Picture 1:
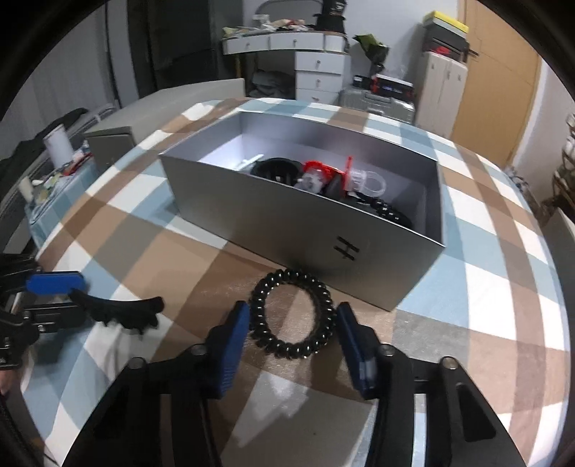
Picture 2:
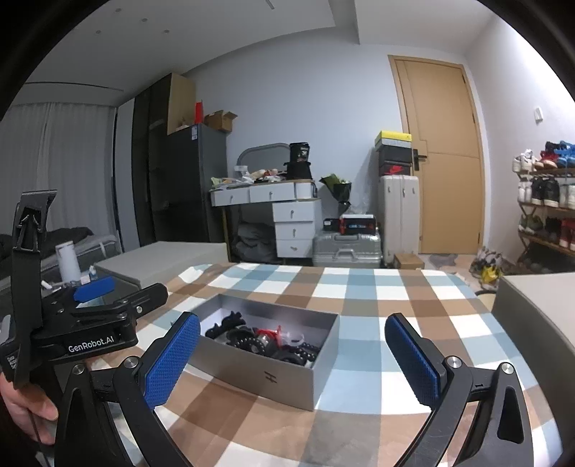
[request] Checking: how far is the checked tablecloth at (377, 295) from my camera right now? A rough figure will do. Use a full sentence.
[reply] The z-distance from the camera to the checked tablecloth at (377, 295) is 0.41 m.
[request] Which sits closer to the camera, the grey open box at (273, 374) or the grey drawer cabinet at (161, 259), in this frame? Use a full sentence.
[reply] The grey open box at (273, 374) and the grey drawer cabinet at (161, 259) differ in depth, and the closer of them is the grey open box.
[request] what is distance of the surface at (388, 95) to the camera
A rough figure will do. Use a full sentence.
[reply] The surface at (388, 95) lies at roughly 1.64 m from the camera.
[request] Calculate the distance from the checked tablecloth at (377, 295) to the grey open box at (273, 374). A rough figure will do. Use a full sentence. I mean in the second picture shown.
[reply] The checked tablecloth at (377, 295) and the grey open box at (273, 374) are 0.30 m apart.
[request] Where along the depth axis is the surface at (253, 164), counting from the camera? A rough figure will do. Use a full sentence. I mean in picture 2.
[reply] In camera coordinates, the surface at (253, 164) has a depth of 2.14 m.
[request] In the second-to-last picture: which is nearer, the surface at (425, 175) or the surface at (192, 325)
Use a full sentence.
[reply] Comparing the surface at (425, 175) with the surface at (192, 325), the nearer to the camera is the surface at (192, 325).
